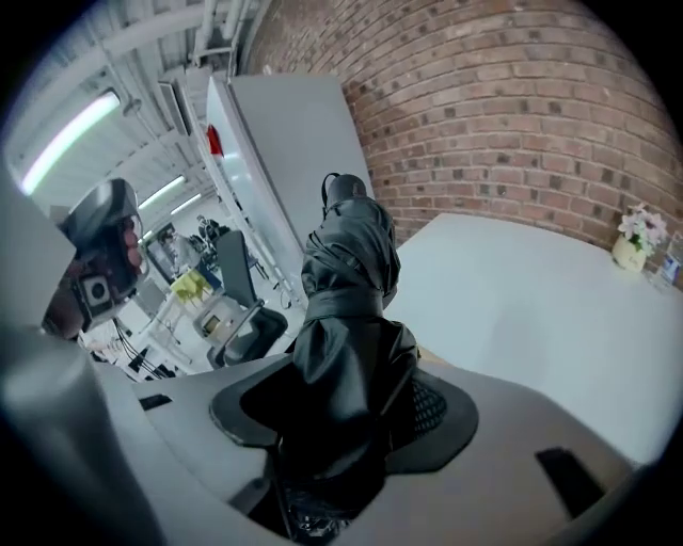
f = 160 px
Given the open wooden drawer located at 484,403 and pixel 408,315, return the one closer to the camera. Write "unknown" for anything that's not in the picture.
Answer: unknown
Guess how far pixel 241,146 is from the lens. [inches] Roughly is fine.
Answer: 15 inches
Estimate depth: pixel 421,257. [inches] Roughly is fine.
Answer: 17 inches
